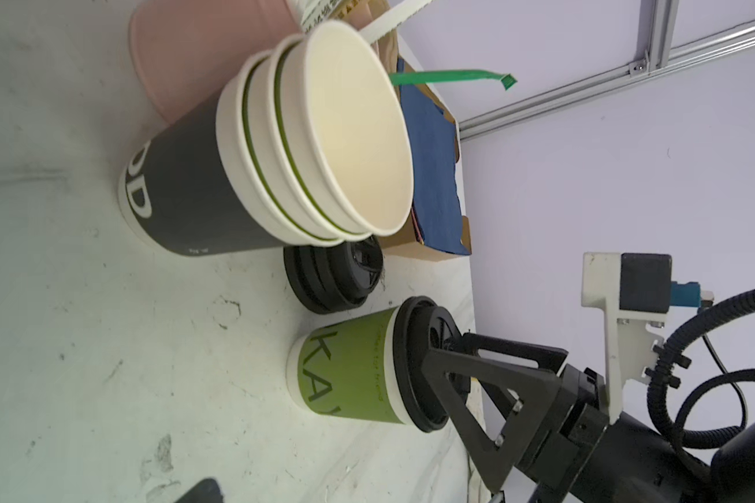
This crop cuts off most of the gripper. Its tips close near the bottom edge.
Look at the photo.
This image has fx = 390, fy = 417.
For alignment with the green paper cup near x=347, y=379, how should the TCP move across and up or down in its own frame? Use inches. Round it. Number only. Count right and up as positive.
(-2, -4)

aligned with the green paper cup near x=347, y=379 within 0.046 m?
no

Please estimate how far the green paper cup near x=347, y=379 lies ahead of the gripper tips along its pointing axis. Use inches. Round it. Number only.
6

